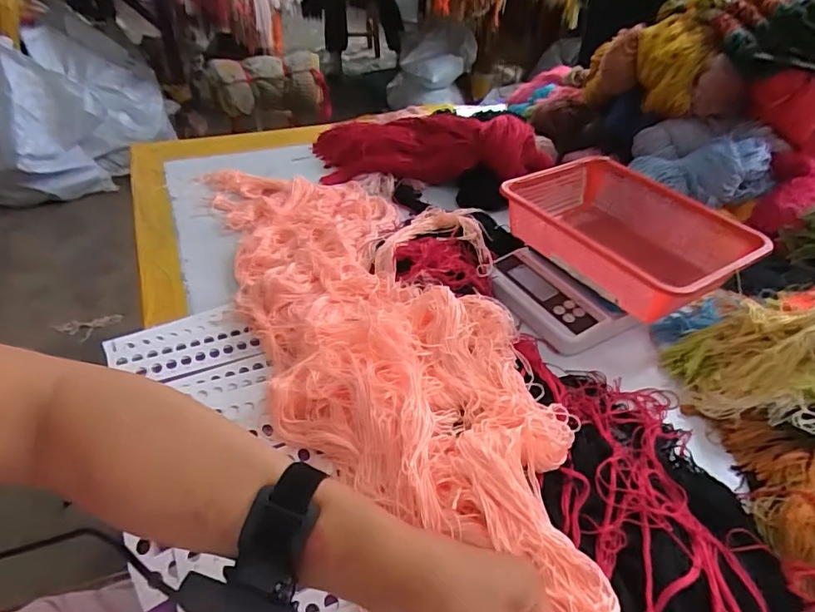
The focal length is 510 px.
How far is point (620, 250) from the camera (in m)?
0.555
